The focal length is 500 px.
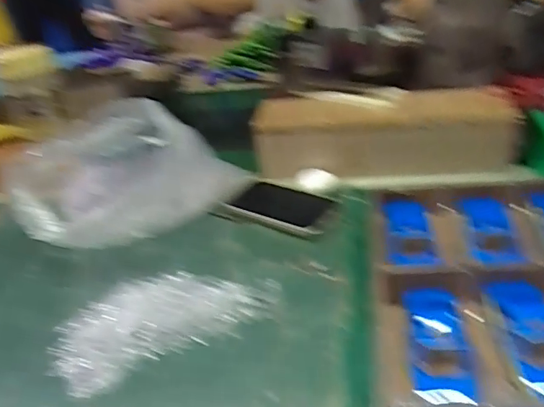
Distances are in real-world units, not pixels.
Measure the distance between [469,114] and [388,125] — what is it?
11.0 centimetres

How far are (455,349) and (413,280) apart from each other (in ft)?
0.290

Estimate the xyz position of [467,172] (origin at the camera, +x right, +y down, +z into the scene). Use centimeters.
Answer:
(28.2, -4.5, 70.2)

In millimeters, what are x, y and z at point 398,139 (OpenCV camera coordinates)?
(177, -89, 688)

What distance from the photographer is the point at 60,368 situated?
493mm

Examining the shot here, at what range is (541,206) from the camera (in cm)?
58.2

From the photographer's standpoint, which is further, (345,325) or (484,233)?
(484,233)

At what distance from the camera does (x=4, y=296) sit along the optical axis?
1.989ft

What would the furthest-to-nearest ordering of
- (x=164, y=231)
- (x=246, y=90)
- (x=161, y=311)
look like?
(x=246, y=90), (x=164, y=231), (x=161, y=311)

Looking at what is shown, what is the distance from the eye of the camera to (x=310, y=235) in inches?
24.25

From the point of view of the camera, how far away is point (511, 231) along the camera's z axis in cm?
53.5

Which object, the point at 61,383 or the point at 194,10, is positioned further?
the point at 194,10

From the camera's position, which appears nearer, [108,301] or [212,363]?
[212,363]

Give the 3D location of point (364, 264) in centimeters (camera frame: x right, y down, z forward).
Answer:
(10.4, 6.9, 55.8)

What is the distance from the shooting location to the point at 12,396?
47.8 centimetres

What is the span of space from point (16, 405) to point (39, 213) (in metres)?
0.210

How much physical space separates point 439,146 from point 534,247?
0.211 metres

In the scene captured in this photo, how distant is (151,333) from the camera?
1.679ft

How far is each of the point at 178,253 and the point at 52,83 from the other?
32.7 cm

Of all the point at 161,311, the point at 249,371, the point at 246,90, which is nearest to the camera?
the point at 249,371

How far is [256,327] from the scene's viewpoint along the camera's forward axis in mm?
508

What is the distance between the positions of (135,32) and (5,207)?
74.2 cm

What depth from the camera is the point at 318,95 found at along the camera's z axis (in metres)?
0.765
